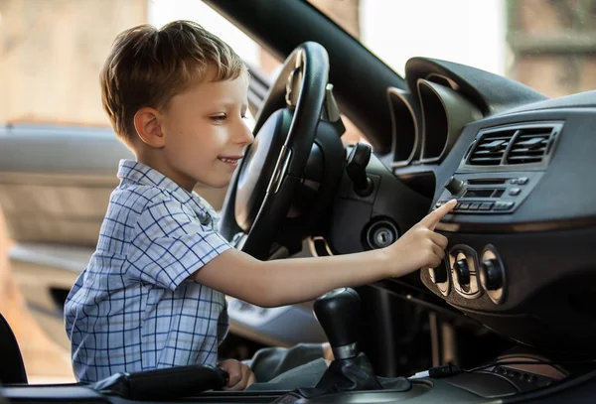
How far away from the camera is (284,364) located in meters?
1.33

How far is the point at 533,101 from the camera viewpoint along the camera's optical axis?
1.25 metres

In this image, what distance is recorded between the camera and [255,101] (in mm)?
2305

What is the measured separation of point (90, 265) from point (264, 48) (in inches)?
26.0

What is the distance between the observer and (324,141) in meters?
1.37

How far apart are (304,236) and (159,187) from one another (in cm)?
37

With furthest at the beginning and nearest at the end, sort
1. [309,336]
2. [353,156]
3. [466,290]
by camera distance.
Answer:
[309,336], [353,156], [466,290]

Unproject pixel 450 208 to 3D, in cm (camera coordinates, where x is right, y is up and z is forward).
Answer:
(19, -1, 105)

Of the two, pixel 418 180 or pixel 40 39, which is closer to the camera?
pixel 418 180

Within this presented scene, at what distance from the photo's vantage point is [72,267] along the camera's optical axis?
2.71m

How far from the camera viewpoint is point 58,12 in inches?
130

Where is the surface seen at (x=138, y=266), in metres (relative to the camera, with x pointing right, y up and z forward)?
(-0.20, -0.08, 1.09)

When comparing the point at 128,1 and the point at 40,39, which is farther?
the point at 40,39

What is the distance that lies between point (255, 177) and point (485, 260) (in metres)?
0.51

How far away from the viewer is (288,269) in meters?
1.05

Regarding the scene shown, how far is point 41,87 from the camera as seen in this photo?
126 inches

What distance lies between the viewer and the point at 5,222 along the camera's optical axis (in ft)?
9.51

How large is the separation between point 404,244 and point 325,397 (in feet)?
0.72

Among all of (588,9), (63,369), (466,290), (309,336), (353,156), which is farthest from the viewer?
(63,369)

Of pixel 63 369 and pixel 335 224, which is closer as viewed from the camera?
pixel 335 224

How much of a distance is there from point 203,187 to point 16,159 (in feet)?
2.16

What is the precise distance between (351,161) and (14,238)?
6.28 feet

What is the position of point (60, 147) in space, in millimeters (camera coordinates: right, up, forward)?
(-747, 171, 2701)
